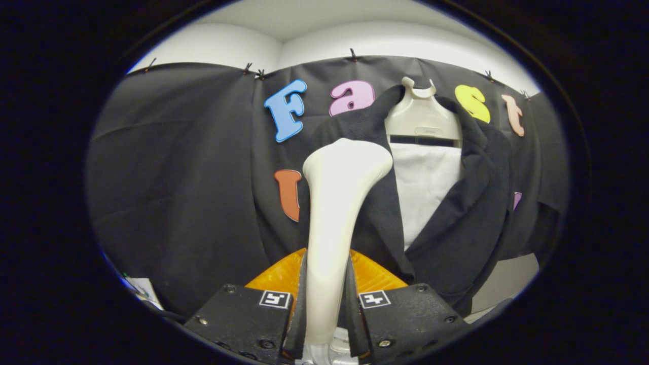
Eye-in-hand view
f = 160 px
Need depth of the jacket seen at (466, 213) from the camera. About 17.6 cm.
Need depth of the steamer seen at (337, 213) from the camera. About 12.5 cm.
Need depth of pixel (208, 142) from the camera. About 57.1 cm.
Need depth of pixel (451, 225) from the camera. About 19.0 cm.
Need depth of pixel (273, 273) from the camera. About 9.2 cm.
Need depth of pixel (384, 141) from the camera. About 22.9 cm.
